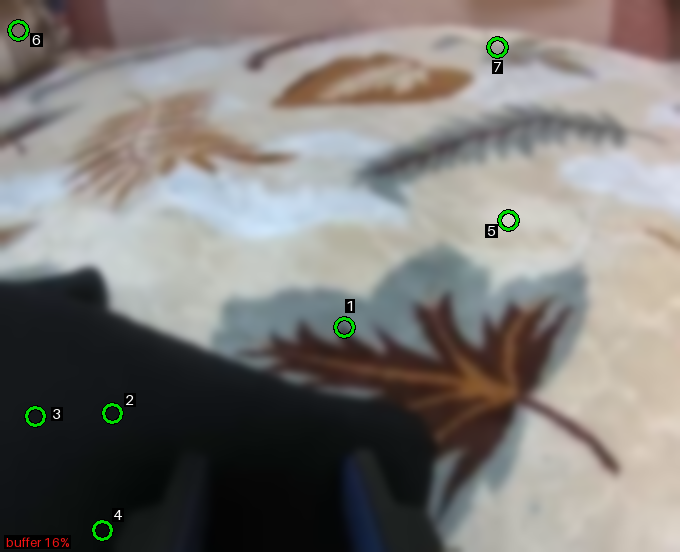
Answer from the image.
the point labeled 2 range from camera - 11.7 cm.
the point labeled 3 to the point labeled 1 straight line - 10.9 cm.
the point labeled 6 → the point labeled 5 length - 52.0 cm.
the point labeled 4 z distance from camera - 9.9 cm.
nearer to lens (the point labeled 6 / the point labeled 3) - The point labeled 3.
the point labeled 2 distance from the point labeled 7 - 48.5 cm.
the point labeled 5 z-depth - 22.9 cm.
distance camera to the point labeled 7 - 45.6 cm.
